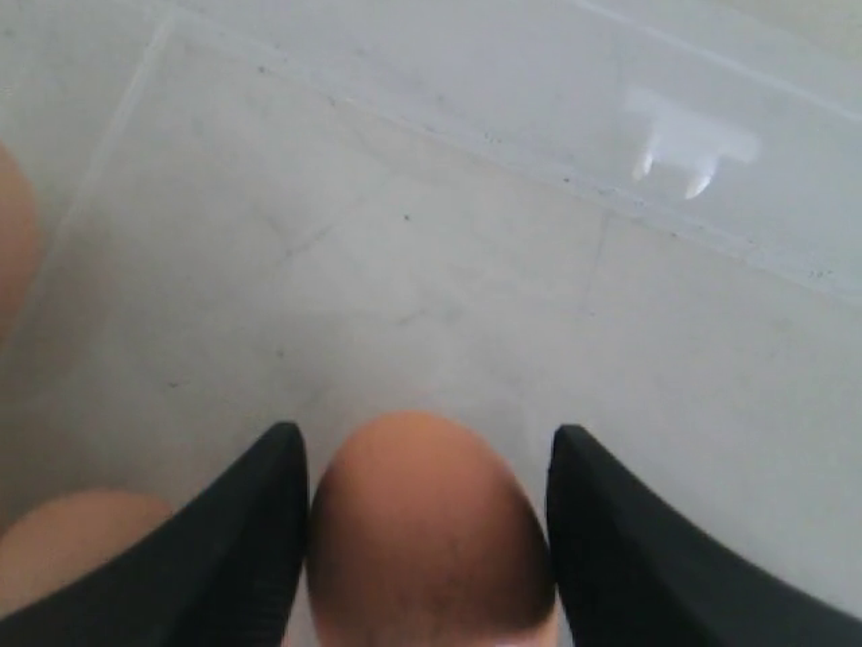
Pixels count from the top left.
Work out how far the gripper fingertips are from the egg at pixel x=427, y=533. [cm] 1.8 cm.
